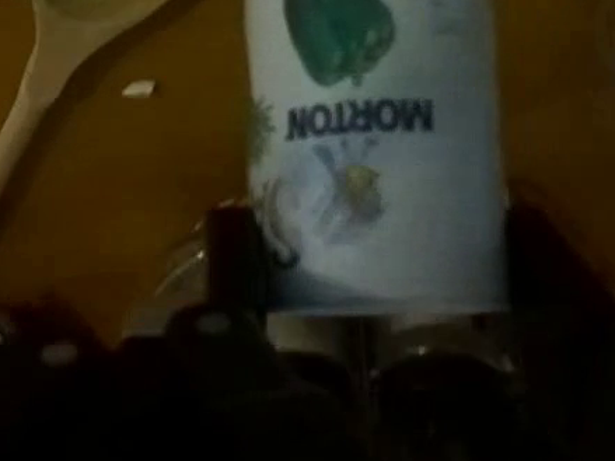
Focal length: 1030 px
Along the camera's viewing axis, the white bottle @ [371, 7] is 14.9 centimetres out.
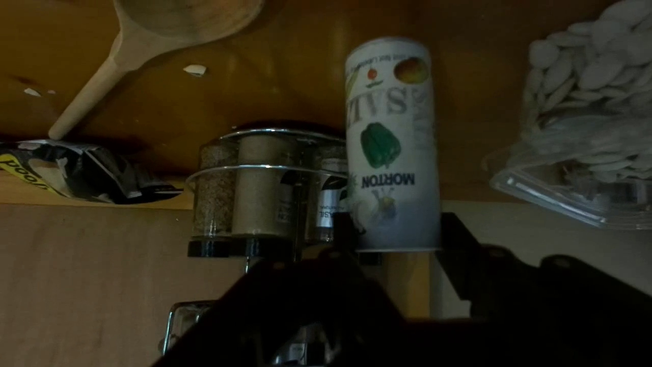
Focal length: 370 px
Along the camera's viewing axis, the point at [375, 145] is 15.6 centimetres out.
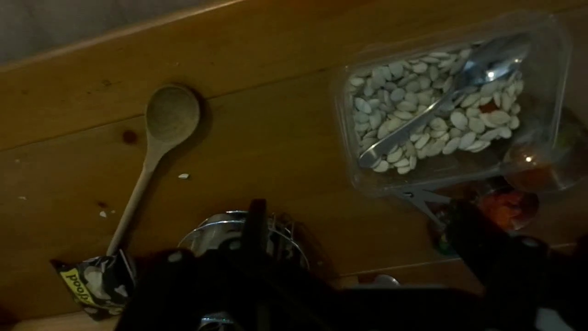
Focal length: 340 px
Along the camera's viewing axis, the point at [59, 295] is 55.0 centimetres out.
